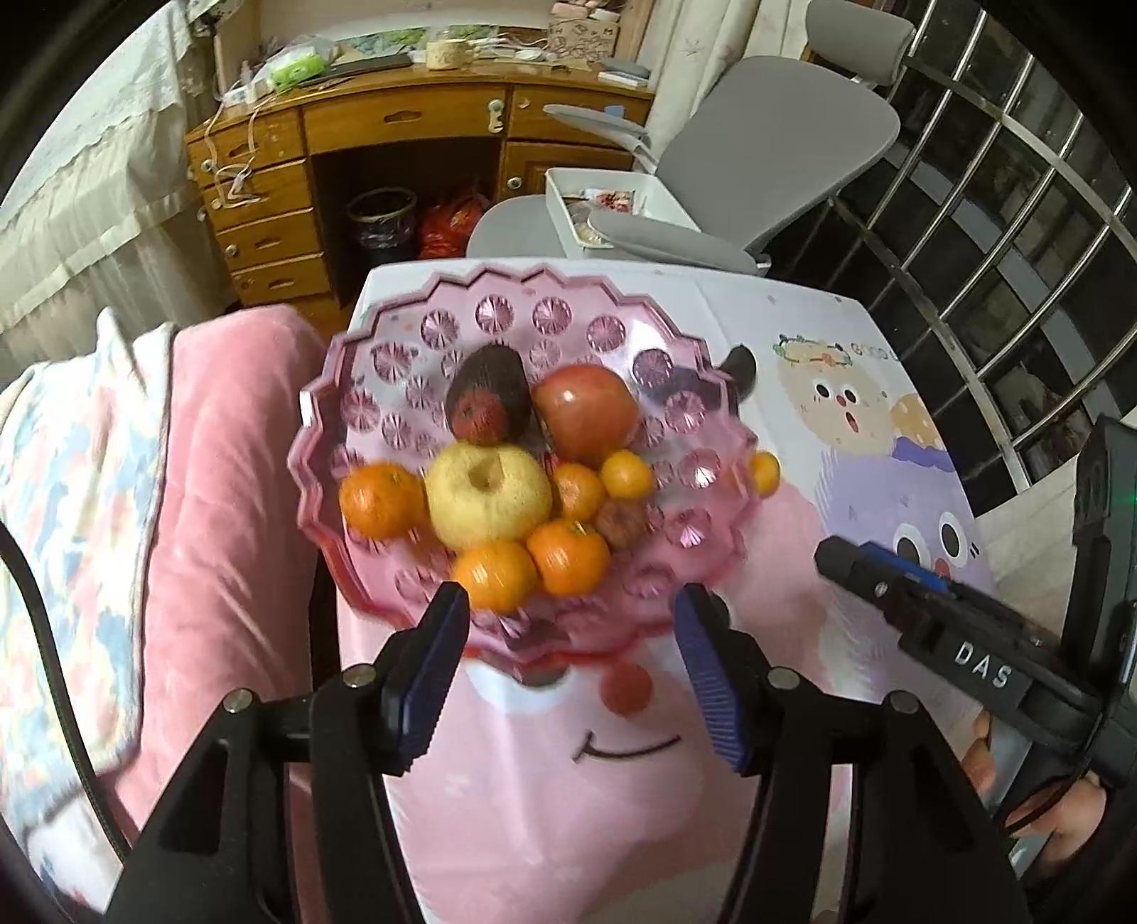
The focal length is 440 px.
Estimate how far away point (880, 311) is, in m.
0.60
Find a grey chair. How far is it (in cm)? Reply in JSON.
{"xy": [747, 164], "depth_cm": 54.7}
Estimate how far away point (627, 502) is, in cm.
26.1
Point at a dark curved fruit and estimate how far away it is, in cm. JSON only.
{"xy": [740, 367], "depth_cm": 35.8}
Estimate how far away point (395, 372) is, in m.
0.28
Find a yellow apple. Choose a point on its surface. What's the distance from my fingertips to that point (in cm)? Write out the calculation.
Where the fingertips would meet: at (565, 596), depth: about 13.1 cm
Yellow apple: at (489, 495), depth: about 22.5 cm
Ahead = object depth - fingertip depth = 22.5 - 13.1 = 9.4 cm
Right of the fingertips: about -4.0 cm
Down from the fingertips: about -2.8 cm
Straight-line distance = sqrt(ahead^2 + right^2 + down^2) = sqrt(9.4^2 + (-4.0)^2 + (-2.8)^2) = 10.6 cm
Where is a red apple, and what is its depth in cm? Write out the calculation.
Pixel: (587, 413)
Opposite edges: (557, 369), (613, 452)
Size in pixels = sqrt((613 - 557)^2 + (452 - 369)^2) = 100 px
Actual size: about 6.3 cm
Distance = focal length * actual size / size in pixels = 440 * 6.3 / 100 = 27.7 cm
